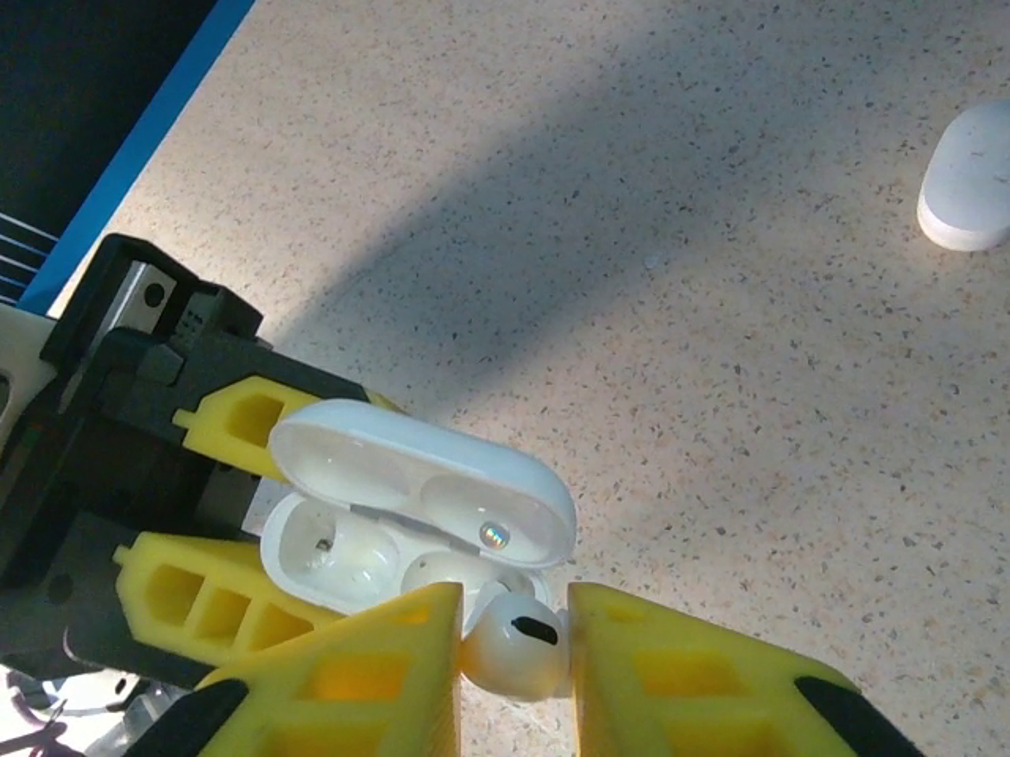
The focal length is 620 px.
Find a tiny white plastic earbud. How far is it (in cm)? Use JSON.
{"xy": [516, 642], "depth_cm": 8.8}
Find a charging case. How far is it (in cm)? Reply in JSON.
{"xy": [404, 503], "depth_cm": 11.7}
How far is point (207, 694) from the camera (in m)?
0.06
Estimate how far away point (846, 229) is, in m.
0.28
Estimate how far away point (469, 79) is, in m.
0.41
